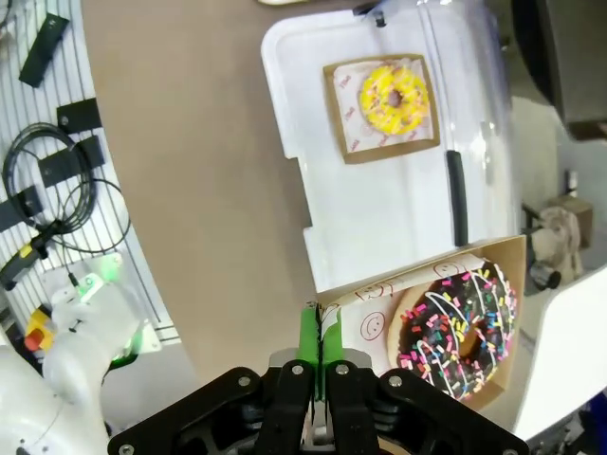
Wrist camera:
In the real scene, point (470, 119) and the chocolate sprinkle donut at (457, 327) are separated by 399 millimetres, point to point.
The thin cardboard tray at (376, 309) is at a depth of 164 millimetres.
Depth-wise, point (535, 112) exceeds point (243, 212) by 888 millimetres.
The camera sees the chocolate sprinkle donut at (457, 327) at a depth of 171 millimetres.
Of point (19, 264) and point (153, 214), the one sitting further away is point (19, 264).
